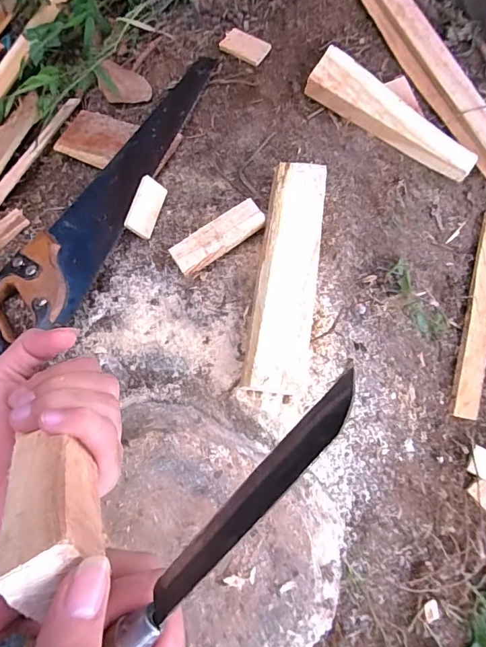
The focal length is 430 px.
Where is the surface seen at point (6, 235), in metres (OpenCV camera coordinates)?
(-0.320, -0.121, 0.563)

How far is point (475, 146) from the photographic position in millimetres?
588

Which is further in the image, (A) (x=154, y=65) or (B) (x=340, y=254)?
(A) (x=154, y=65)

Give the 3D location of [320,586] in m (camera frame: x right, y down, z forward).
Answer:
(0.057, 0.197, 0.336)

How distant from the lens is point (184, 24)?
656mm

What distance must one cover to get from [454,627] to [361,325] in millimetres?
375

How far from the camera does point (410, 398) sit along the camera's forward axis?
0.571 m

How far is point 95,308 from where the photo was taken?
1.676 feet

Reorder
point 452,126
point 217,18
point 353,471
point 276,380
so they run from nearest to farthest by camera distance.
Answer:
point 276,380 → point 353,471 → point 452,126 → point 217,18

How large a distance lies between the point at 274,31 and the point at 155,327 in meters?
0.488

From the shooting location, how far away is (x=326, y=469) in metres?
0.495

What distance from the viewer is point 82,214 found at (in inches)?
21.36

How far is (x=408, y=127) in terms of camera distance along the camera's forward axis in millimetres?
563

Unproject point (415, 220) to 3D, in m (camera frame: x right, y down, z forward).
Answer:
(0.230, -0.140, 0.579)

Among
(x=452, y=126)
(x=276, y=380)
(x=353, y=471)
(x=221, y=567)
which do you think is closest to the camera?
(x=221, y=567)

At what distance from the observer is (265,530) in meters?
0.321

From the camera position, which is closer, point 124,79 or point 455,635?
point 455,635

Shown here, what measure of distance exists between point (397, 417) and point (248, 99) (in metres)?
0.481

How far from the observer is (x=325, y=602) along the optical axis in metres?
0.336

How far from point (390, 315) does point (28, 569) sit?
484 mm

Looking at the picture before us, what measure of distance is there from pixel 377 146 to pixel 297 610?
54.4 cm

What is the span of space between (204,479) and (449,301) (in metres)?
0.447

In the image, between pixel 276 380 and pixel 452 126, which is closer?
pixel 276 380
